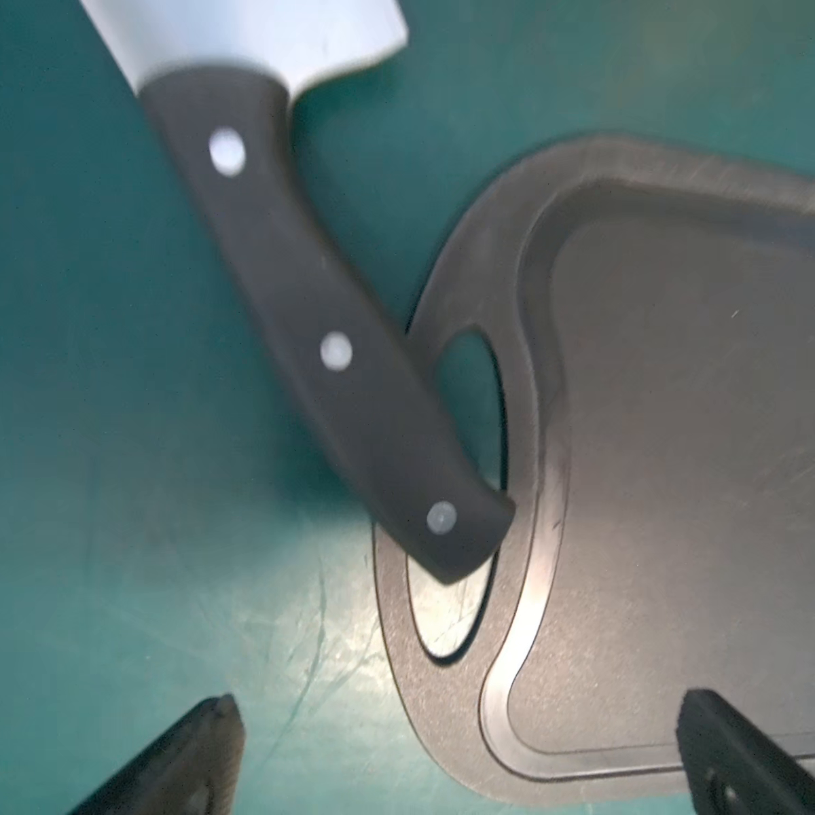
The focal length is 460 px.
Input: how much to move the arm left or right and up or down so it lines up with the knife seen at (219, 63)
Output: Left: 5.4 cm, then up: 11.2 cm
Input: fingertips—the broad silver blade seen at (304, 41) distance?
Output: 14.3 cm
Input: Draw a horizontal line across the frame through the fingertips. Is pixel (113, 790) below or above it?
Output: Below
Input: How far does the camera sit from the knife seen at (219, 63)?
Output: 10.2 cm
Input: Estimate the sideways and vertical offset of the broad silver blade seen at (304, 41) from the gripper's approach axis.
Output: Left: 3.7 cm, then up: 11.7 cm
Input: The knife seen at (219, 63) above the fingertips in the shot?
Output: Yes
